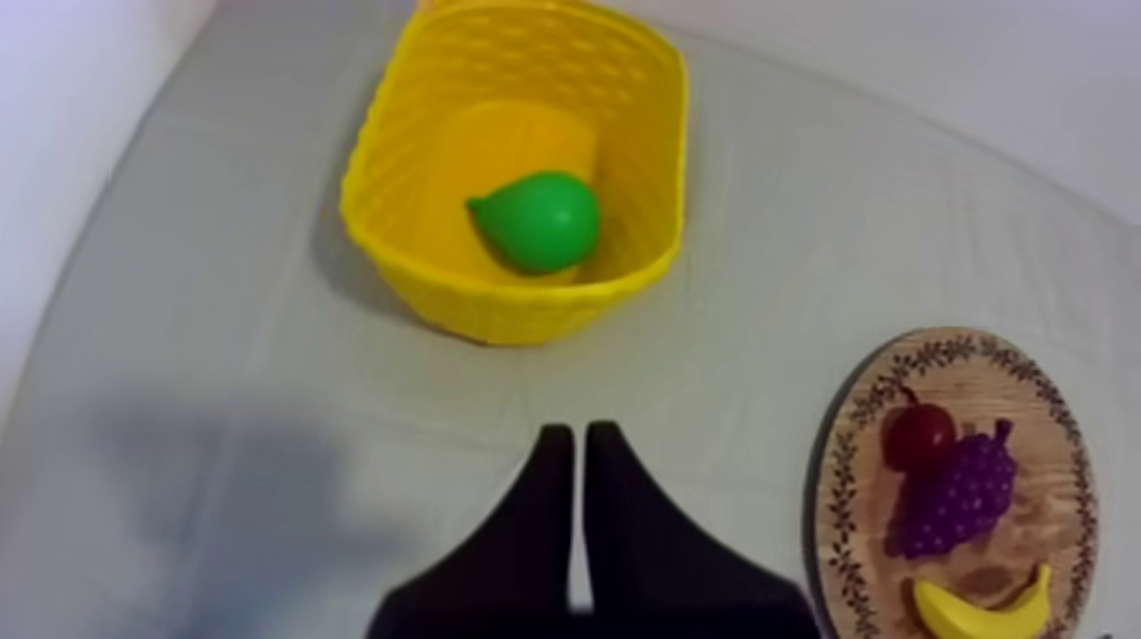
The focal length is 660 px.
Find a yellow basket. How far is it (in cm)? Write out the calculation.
Position in the image: (654, 187)
Opposite edges: (345, 173), (683, 173)
Span in the image = 683 − 345 = 338 px
True span ≈ 19.6 cm
Depth = focal length × true span ÷ span in the image = 660 × 19.6 ÷ 338 = 38.3 cm
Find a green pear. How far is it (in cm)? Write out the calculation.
Position in the image: (540, 220)
Opposite edges: (488, 246), (597, 202)
Span in the image = √((597 − 488)² + (246 − 202)²) = 118 px
True span ≈ 8.2 cm
Depth = focal length × true span ÷ span in the image = 660 × 8.2 ÷ 118 = 45.9 cm
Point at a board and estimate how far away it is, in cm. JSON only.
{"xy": [844, 510], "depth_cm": 42.7}
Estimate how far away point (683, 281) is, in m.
0.489
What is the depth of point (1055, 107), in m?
0.515
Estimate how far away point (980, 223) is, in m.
0.555
